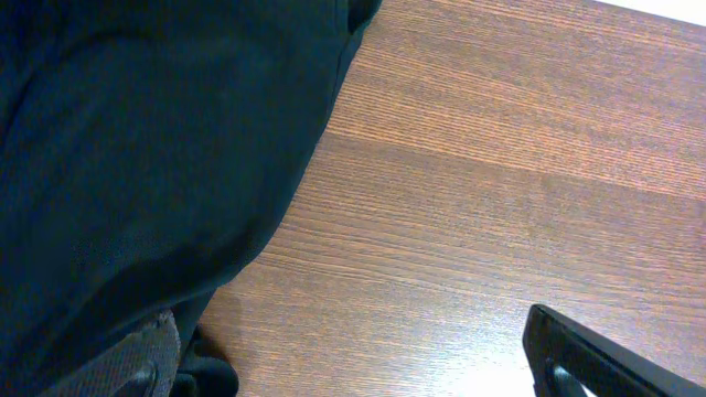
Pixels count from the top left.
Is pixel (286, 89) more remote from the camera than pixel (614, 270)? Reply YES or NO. NO
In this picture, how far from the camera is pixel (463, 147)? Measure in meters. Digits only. 0.277
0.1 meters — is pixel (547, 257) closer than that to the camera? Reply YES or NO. NO
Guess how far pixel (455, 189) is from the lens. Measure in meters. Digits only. 0.275
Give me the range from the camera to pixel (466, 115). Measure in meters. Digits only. 0.277
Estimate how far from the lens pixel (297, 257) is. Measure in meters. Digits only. 0.260
